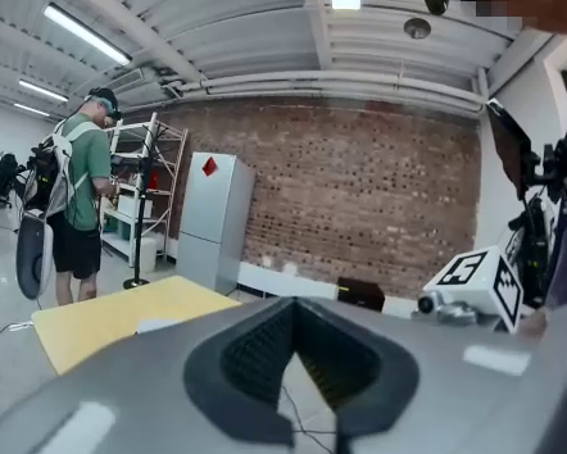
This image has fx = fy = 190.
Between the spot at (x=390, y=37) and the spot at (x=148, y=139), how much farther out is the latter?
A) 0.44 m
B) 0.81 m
B
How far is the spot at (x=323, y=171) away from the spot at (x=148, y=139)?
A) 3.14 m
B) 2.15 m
B
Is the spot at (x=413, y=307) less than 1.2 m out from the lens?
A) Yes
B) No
B
